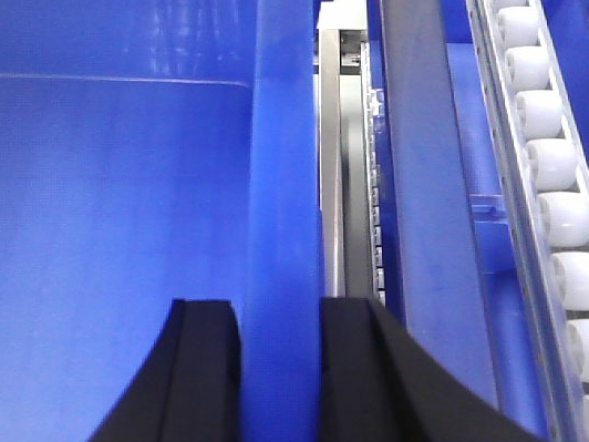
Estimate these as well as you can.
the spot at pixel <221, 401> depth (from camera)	8.3 centimetres.
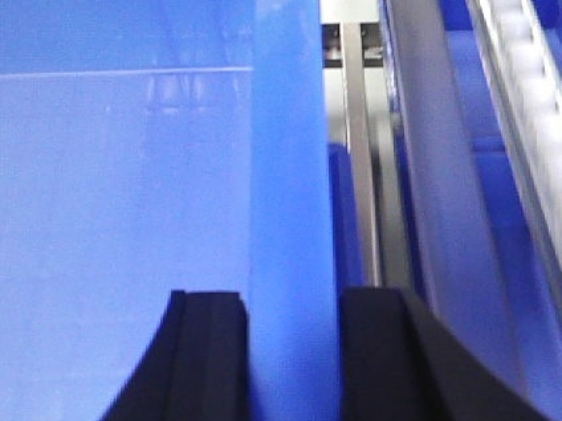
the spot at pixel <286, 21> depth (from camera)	14.6 centimetres.
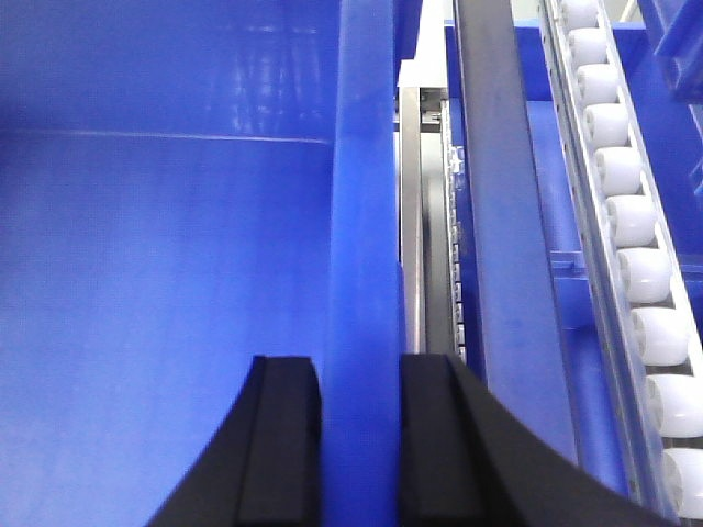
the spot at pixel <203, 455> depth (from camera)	8.2 centimetres.
